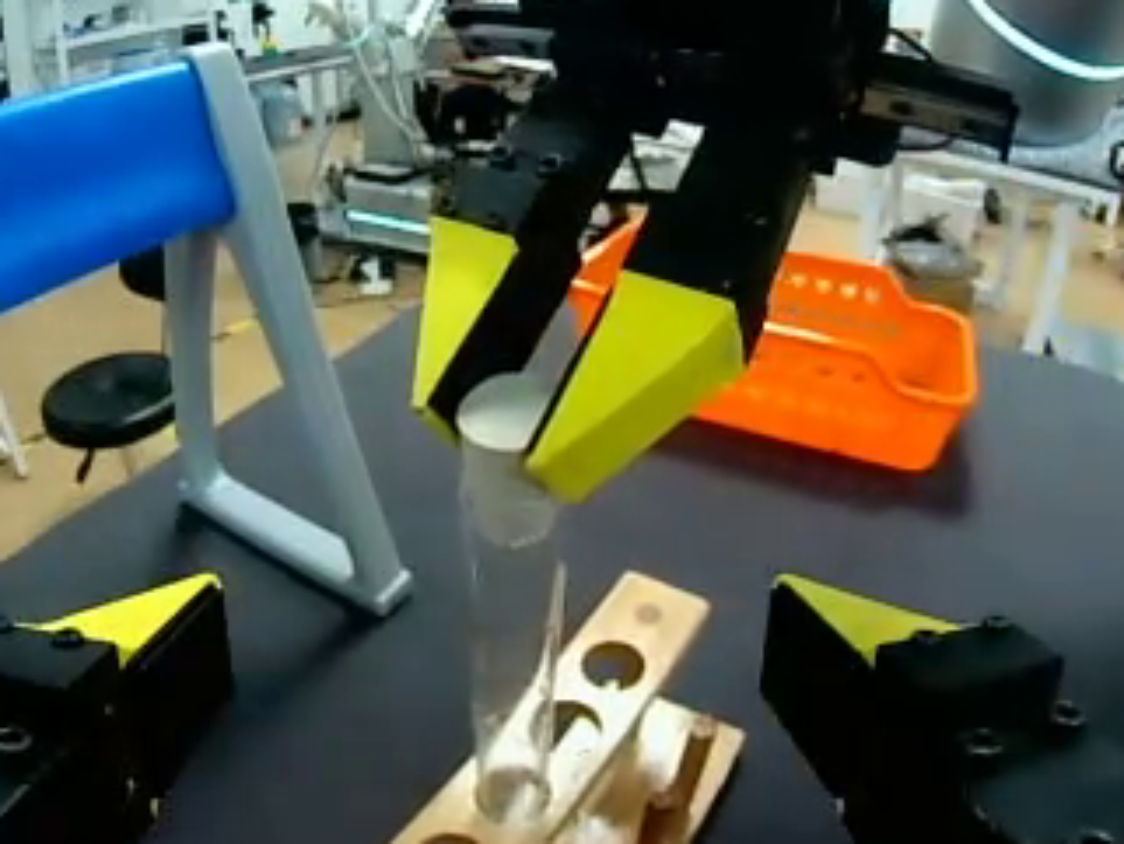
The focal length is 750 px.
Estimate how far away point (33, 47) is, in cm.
382.7
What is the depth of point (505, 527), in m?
0.127
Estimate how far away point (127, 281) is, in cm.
146.6
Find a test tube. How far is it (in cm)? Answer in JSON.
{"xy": [505, 506], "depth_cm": 12.5}
